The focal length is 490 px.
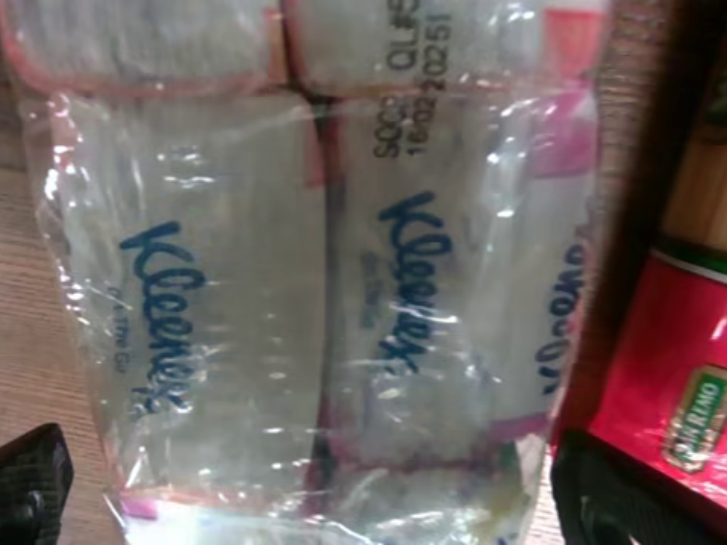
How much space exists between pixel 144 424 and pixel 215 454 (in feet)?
0.034

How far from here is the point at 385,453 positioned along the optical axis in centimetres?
7.0

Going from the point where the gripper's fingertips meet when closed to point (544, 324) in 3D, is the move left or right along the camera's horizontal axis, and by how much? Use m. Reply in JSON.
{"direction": "right", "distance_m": 0.035}

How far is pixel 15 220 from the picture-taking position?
126mm

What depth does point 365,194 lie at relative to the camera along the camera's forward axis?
0.055 meters

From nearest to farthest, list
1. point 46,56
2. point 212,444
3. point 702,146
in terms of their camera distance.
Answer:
point 46,56 < point 212,444 < point 702,146

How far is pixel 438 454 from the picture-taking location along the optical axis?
72 mm

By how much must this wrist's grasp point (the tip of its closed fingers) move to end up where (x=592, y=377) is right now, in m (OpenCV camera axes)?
(0.070, -0.007, 0.041)

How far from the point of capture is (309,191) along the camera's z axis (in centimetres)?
5.4

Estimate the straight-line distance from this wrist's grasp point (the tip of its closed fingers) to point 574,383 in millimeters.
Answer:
78

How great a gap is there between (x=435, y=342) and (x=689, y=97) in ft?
0.289

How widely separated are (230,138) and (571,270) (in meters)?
0.047

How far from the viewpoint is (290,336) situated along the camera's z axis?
6.0 cm

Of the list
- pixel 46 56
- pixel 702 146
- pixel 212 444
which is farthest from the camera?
pixel 702 146

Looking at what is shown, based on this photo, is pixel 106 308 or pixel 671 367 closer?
pixel 106 308

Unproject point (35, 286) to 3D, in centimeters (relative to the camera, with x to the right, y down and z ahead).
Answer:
(-9.5, 0.4, 13.3)

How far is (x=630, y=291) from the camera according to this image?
12.7cm

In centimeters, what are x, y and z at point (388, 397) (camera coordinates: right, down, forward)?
(0.3, 1.7, 6.7)

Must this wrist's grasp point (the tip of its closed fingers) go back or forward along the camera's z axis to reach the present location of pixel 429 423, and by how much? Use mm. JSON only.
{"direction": "back", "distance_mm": 24}

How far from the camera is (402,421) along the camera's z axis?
6.9 centimetres

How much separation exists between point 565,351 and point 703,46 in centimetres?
7.8

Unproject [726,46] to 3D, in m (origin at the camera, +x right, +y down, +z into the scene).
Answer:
(0.067, -0.042, 0.098)

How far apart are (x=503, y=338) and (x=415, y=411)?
15mm

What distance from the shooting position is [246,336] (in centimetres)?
5.9

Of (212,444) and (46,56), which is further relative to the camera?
(212,444)

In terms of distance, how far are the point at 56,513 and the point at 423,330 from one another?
7.7cm

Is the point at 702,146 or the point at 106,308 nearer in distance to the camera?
the point at 106,308
